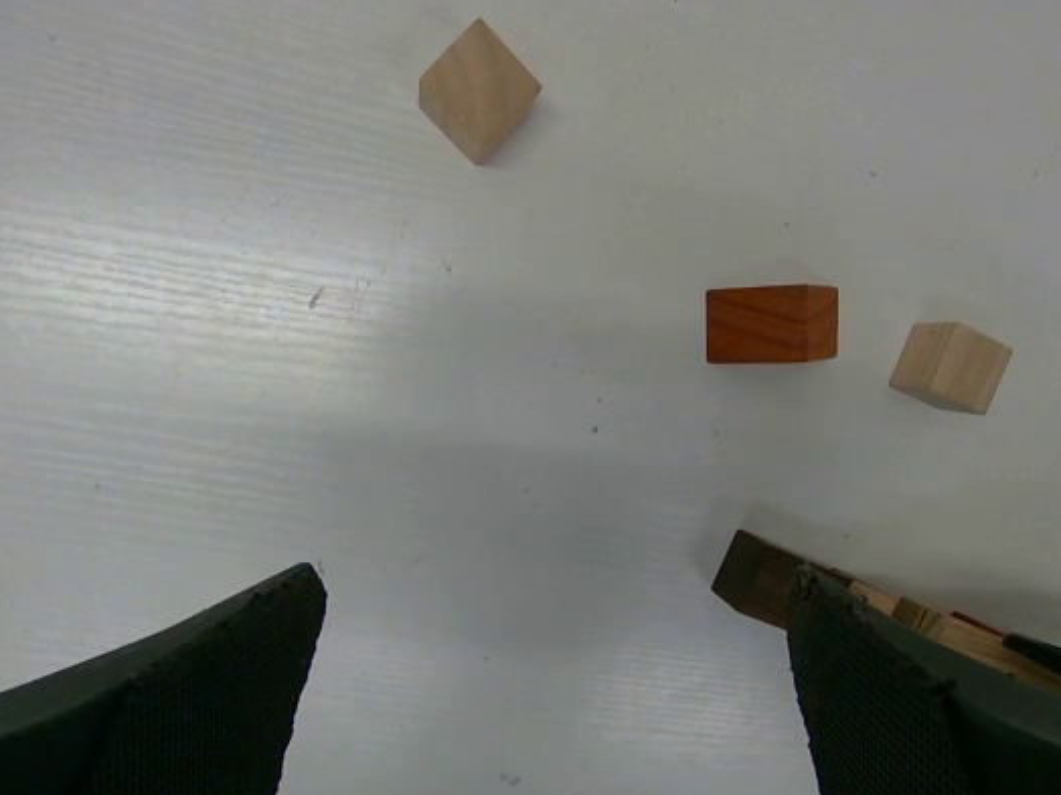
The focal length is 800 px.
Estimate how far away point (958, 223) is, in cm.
33.9
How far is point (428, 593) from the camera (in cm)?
31.8
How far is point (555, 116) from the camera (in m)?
0.297
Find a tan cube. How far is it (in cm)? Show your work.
Pixel: (952, 365)
Edges: (906, 347), (997, 387)
Apparent size = √((997 − 906)² + (387 − 347)²) = 99 px
Physical size ≈ 3.9 cm
Distance from the camera = focal length × physical size / apparent size = 800 × 3.9 / 99 = 31.5 cm
